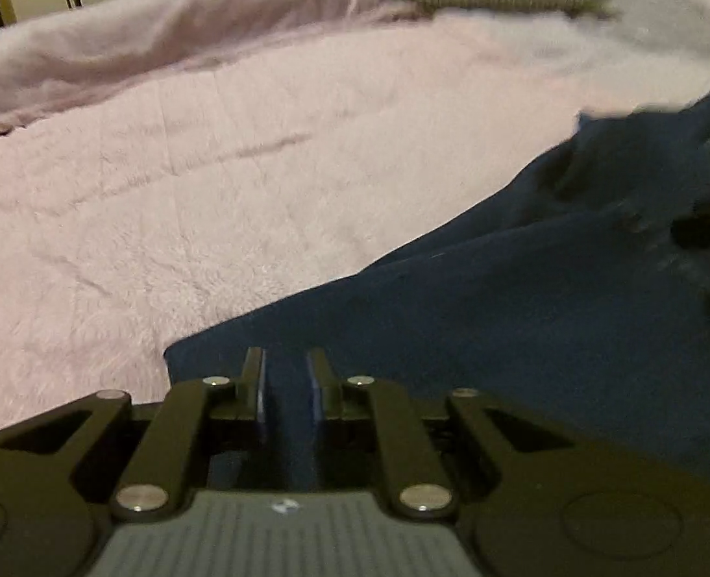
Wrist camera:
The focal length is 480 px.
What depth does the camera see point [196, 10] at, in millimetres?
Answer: 543 millimetres
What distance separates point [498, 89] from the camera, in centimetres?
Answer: 46.0 centimetres
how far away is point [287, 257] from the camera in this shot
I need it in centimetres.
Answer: 27.9 centimetres
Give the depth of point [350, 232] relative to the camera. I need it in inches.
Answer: 11.7 inches
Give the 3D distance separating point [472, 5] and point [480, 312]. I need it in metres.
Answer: 0.631 metres
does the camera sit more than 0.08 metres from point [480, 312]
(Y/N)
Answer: Y
